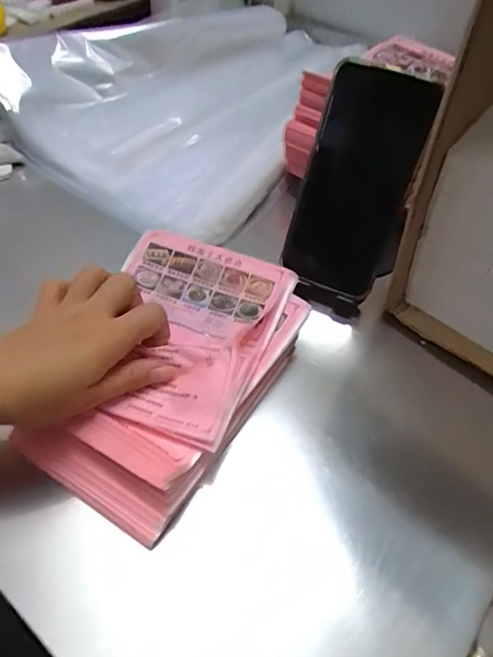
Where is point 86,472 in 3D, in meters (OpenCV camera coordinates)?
(-0.097, 0.087, 0.297)

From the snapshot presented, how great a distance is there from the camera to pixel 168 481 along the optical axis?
0.906 ft

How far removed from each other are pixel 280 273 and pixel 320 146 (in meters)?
0.100

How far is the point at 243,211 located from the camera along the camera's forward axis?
454 mm

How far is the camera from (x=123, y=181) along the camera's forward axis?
493mm

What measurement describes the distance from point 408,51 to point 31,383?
1.568 ft

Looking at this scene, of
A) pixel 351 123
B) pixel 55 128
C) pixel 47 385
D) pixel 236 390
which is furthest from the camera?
pixel 55 128

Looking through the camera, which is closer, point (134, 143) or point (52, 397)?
point (52, 397)

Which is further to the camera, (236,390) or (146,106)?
(146,106)

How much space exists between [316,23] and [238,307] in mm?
562

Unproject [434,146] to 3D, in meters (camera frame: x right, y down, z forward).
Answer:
(0.112, -0.108, 0.291)

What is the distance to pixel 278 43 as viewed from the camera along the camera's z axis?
680 millimetres

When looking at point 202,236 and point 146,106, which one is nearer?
point 202,236

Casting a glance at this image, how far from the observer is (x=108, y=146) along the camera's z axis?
1.676 feet

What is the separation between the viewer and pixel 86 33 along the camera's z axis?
0.548m

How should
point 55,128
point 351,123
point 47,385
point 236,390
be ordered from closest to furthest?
point 47,385 → point 236,390 → point 351,123 → point 55,128

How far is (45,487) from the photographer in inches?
13.90

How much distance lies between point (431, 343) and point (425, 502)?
5.06 inches

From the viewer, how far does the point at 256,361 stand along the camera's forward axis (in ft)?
1.101

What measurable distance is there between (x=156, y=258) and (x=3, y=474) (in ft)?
0.616

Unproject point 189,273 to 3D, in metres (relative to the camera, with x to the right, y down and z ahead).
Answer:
(-0.044, -0.043, 0.378)

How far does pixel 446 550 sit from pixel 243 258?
241 mm

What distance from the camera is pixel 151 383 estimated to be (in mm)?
320
